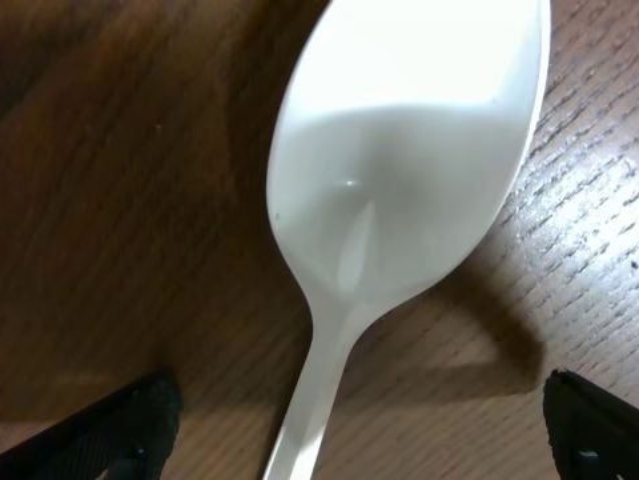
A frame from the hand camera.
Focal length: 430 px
- What's the move from fingertips to the white plastic spoon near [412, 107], per gripper axis in mm?
- right: 10mm, up: 61mm and forward: 2mm
